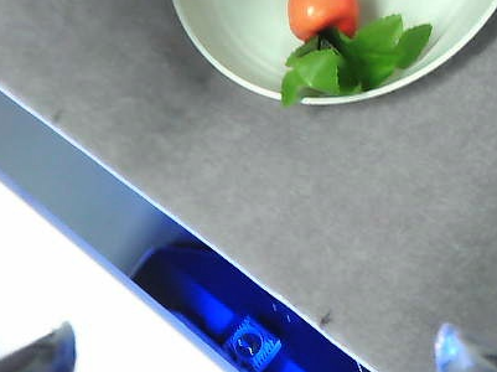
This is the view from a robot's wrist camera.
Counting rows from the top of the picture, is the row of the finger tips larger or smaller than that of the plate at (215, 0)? larger
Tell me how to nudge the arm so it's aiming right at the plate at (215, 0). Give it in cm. 2.8 centimeters to the left, then 8.1 centimeters up
